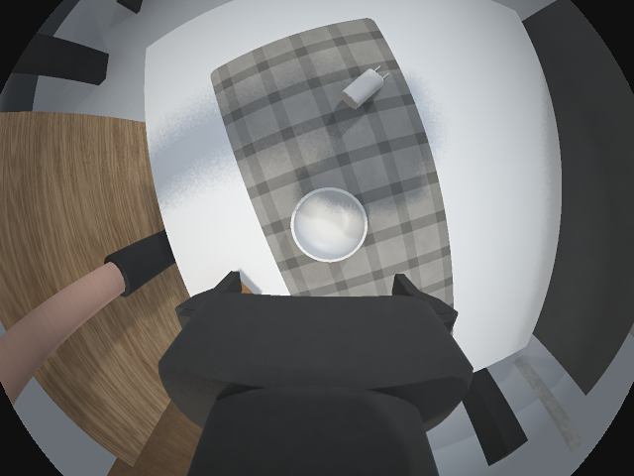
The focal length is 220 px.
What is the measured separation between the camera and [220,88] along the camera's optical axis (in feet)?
0.687

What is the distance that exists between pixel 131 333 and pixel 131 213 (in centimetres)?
30.9

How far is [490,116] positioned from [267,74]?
0.980 ft

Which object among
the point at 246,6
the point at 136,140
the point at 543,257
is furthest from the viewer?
the point at 136,140

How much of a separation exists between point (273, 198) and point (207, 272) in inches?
5.85

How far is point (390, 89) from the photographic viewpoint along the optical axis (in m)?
0.202

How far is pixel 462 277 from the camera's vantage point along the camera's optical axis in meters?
0.264

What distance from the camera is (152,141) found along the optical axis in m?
0.231

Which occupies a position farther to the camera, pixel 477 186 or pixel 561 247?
pixel 561 247

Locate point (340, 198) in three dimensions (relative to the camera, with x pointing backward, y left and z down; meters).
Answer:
(-0.235, -0.026, -0.043)

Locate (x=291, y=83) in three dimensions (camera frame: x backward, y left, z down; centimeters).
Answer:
(-20.7, 2.9, -17.9)

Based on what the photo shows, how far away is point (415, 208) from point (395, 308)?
0.210m

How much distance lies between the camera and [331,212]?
0.804 ft

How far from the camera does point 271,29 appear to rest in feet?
0.597

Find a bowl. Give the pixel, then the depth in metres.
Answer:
(329, 224), 0.249 metres

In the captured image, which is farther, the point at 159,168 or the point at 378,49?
the point at 159,168

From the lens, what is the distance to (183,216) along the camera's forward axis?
10.29 inches

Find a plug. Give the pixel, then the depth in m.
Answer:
(363, 87), 0.181 m

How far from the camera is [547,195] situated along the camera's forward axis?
214 mm
